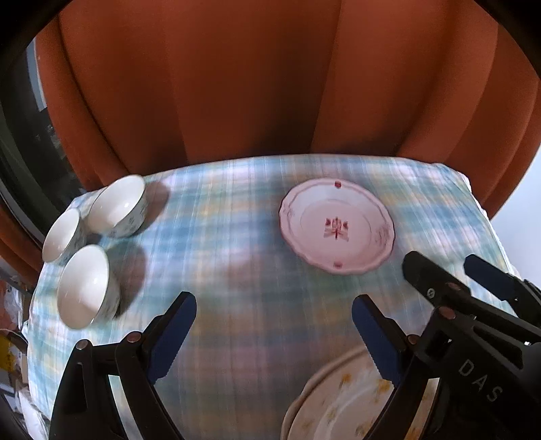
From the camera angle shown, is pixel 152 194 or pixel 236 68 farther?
pixel 152 194

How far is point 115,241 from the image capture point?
0.303 m

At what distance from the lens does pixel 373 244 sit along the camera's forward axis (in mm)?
283

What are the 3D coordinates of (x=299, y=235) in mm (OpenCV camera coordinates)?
(38, -2, 291)

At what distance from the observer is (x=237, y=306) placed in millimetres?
249

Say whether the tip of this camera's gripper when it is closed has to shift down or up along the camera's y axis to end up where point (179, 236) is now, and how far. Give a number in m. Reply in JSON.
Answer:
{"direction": "up", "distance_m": 0.035}

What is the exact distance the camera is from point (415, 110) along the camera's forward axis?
0.313 metres

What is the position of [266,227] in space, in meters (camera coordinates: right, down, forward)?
(-0.009, -0.013, 0.318)

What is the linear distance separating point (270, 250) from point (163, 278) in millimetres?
163

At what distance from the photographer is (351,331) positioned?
227 mm

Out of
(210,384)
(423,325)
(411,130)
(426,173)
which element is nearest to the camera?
(210,384)

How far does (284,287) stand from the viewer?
264 mm

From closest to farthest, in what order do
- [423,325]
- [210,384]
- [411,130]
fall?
[210,384] → [423,325] → [411,130]

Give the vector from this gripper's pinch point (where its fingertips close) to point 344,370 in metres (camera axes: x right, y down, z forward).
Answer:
(0.071, 0.097, 0.036)

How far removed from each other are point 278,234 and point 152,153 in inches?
12.77

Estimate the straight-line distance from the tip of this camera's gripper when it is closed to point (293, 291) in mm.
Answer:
137

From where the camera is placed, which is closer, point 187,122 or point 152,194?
point 187,122

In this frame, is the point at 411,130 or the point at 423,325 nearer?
the point at 423,325

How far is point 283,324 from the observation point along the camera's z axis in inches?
9.31

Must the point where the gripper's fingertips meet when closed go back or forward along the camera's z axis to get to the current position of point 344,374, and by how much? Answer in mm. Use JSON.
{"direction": "forward", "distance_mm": 31}

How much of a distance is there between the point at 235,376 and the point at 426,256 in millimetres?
342

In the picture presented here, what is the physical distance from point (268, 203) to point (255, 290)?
15.2cm

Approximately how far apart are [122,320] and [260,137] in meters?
0.405

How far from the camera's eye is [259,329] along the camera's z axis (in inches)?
9.15

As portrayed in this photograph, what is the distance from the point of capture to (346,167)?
394 mm

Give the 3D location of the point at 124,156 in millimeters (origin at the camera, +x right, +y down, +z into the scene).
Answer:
(-325, -177, 346)

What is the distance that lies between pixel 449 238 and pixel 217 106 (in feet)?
1.662
